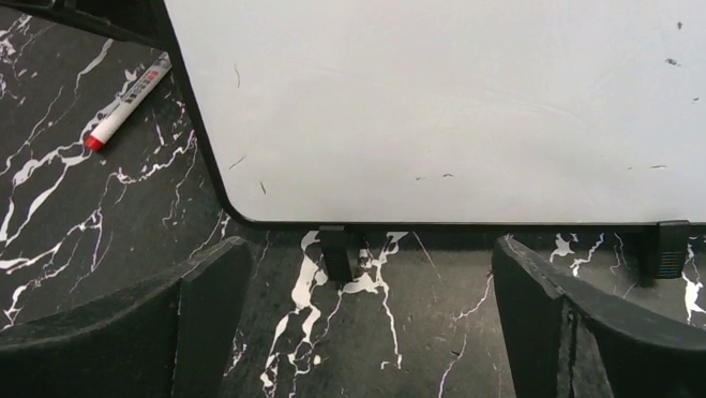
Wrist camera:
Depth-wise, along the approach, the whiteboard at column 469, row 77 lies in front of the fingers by 7.7 centimeters.
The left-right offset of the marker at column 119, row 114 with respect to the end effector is 17.5 centimeters left.
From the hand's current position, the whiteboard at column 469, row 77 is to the right.
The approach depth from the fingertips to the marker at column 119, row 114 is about 16.2 centimeters.
